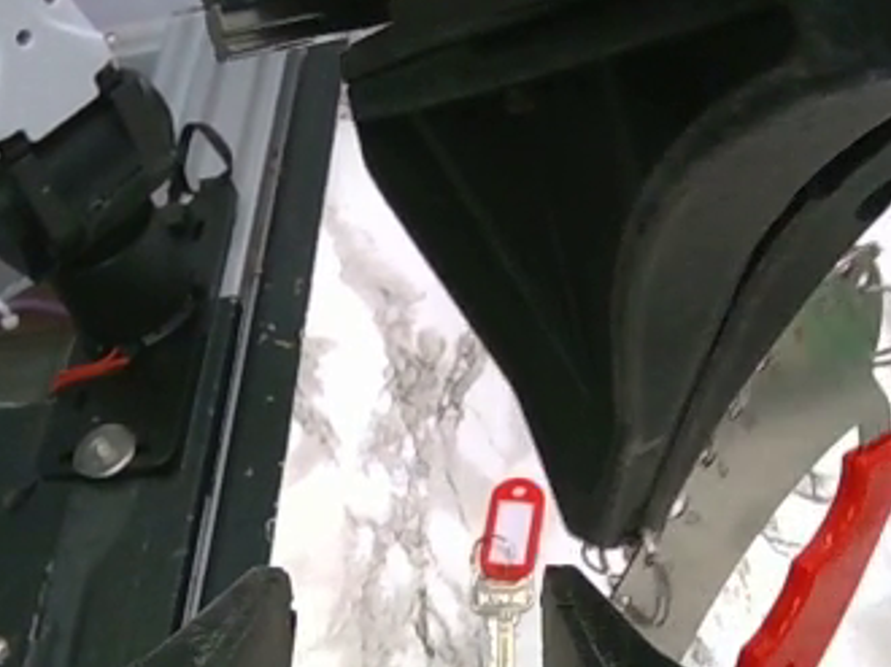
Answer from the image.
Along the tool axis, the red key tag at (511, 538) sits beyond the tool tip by 167 millimetres.
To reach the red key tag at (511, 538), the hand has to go right.
